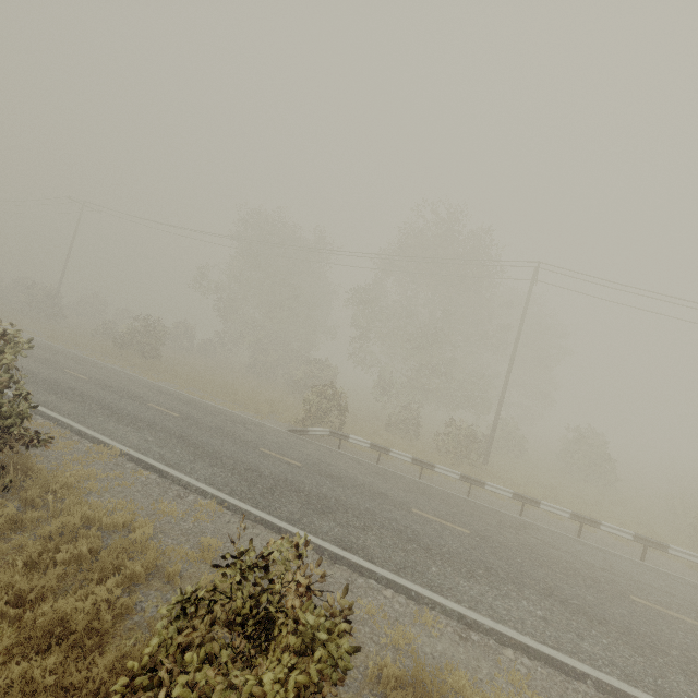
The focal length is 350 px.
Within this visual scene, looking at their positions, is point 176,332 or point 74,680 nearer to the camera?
point 74,680

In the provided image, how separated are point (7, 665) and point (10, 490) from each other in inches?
179

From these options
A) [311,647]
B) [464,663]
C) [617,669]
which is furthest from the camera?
[617,669]

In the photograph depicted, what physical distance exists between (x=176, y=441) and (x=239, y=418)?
4947mm

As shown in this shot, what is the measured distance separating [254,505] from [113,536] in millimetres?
3113

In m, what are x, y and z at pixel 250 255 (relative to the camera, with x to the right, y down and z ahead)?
(-8.81, -8.32, 31.16)

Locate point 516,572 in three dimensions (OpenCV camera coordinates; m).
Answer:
(4.27, 5.69, 8.90)

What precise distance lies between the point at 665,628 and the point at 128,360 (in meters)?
28.3

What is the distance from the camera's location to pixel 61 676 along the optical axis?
159 inches

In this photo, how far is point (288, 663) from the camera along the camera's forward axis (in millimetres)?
3180

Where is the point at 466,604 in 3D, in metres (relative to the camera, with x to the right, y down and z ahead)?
(2.44, 5.32, 7.26)

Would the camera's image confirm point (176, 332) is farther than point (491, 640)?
Yes

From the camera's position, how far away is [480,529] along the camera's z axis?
10.9 m

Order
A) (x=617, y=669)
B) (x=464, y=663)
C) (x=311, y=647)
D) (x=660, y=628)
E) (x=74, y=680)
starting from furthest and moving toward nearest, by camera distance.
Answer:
1. (x=660, y=628)
2. (x=617, y=669)
3. (x=464, y=663)
4. (x=74, y=680)
5. (x=311, y=647)

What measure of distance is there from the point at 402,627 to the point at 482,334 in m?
26.3

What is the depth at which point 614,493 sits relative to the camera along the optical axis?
21422 mm

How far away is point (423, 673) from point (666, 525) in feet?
65.6

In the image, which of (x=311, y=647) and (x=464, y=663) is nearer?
(x=311, y=647)

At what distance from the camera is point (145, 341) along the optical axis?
25.5 metres

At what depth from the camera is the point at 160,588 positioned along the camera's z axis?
5918mm

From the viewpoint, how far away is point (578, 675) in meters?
6.23

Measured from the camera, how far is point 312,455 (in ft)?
45.5
